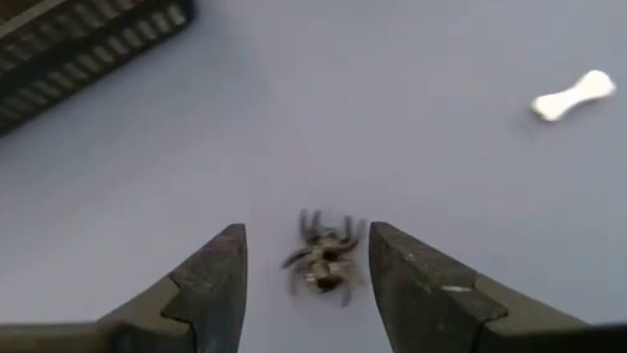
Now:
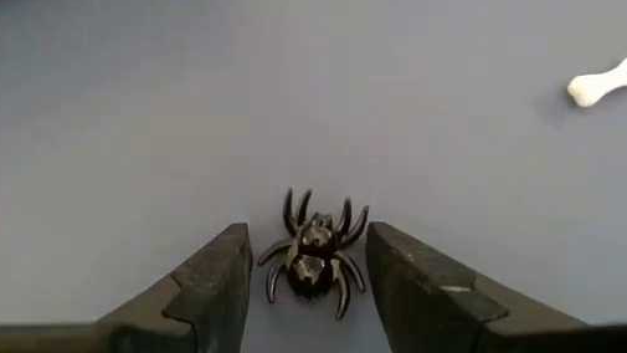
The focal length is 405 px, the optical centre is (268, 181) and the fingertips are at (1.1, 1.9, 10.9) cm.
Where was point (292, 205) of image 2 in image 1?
[306, 222]
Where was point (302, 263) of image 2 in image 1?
[314, 266]
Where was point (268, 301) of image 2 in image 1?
[289, 296]
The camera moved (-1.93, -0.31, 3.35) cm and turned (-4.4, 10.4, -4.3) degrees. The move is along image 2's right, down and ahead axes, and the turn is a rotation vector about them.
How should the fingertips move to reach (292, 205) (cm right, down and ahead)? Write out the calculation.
Match in image 1: (306, 222)
Lens distortion: small
Corrected for the turn = (306, 222) rotated by (4.4, -10.4, 4.3) degrees = (230, 191)
Disparity in x = 230 - 292 = -62 px
Pixels from centre = 230 - 268 = -38 px
Depth = (focal length · move right - pixels from centre · move ahead) / disparity = (405 · (-1.93) - (-38) · 3.35) / (-62) = (-781.65 - (-127.3)) / (-62) = -654.35 / (-62) = 10.6 cm
Right of the camera = (x - centre x) · depth / focal length = (292 - 268) · 10.6 / 405 = 0.6 cm
Down from the camera = (y - centre y) · depth / focal length = (205 - 181) · 10.6 / 405 = 0.6 cm
Offset = (right, down, depth) - fingertips = (0.6, 0.6, 10.6) - (1.1, 1.9, 10.9) = (-0.5, -1.3, -0.3) cm
Is that point where the fingertips would close? maybe
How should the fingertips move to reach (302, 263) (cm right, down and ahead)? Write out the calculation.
Match in image 1: (314, 266)
Lens distortion: small
Corrected for the turn = (314, 266) rotated by (4.4, -10.4, 4.3) degrees = (235, 234)
Disparity in x = 235 - 302 = -67 px
Pixels from centre = 235 - 268 = -33 px
Depth = (focal length · move right - pixels from centre · move ahead) / disparity = (405 · (-1.93) - (-33) · 3.35) / (-67) = (-781.65 - (-110.55)) / (-67) = -671.1 / (-67) = 10.0 cm
Right of the camera = (x - centre x) · depth / focal length = (302 - 268) · 10.0 / 405 = 0.8 cm
Down from the camera = (y - centre y) · depth / focal length = (263 - 181) · 10.0 / 405 = 2.0 cm
Offset = (right, down, depth) - fingertips = (0.8, 2.0, 10.0) - (1.1, 1.9, 10.9) = (-0.3, 0.1, -0.9) cm
Is that point where the fingertips would close? yes
